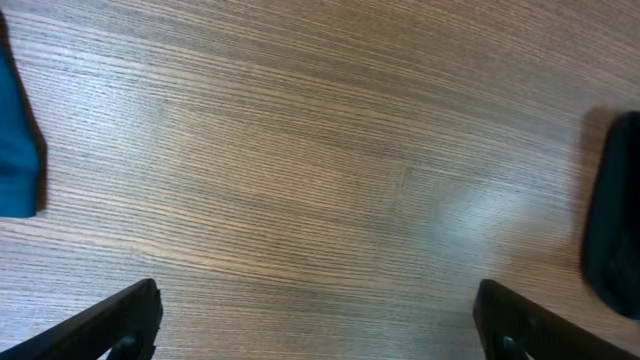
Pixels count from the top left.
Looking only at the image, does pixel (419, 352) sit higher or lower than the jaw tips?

Pixel (419, 352) is lower in the image.

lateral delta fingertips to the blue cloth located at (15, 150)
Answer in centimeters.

It comes to 16 centimeters to the left.

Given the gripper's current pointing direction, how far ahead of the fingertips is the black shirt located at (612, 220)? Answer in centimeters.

I'd say 16 centimeters.

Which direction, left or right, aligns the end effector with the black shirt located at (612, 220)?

Right, judging by the image.

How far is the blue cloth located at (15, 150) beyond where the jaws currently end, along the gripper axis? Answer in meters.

Roughly 0.09 meters.

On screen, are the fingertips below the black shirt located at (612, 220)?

Yes.

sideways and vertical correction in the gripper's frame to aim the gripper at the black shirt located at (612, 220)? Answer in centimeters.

Move the gripper 25 centimeters to the right and 8 centimeters down.

